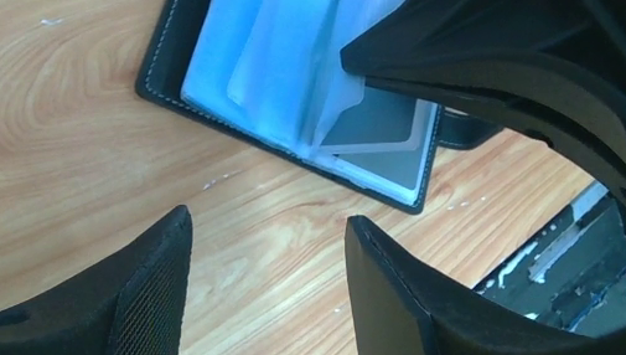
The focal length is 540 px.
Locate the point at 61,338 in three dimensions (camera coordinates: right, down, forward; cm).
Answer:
(-2.9, 1.9, 6.0)

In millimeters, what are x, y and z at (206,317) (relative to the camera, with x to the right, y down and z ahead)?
(-44, 56, 216)

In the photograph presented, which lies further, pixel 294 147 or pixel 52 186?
pixel 294 147

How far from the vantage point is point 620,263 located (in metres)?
0.393

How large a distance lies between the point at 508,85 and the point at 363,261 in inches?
2.77

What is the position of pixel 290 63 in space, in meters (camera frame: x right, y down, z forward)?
(-0.010, -0.050, 0.236)

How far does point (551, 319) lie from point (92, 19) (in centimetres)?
31.4

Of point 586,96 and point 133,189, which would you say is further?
point 133,189

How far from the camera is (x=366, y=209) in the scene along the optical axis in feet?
0.877

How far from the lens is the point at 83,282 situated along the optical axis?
91 mm

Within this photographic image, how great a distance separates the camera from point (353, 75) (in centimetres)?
20.5

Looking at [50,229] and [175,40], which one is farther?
[175,40]

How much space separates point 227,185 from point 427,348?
16.0cm

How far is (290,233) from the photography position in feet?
0.792

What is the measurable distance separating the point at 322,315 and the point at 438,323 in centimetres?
17.9

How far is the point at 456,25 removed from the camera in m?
0.177

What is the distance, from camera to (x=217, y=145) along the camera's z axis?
223 mm

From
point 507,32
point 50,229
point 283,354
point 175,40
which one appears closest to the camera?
point 507,32

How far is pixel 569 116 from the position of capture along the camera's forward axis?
14.0 centimetres

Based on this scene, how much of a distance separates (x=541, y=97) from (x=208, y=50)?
117 millimetres

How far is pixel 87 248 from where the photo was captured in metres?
0.191

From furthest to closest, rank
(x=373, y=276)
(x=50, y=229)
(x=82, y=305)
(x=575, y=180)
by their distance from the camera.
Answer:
(x=575, y=180) > (x=50, y=229) > (x=373, y=276) > (x=82, y=305)

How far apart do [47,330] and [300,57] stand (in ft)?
0.626
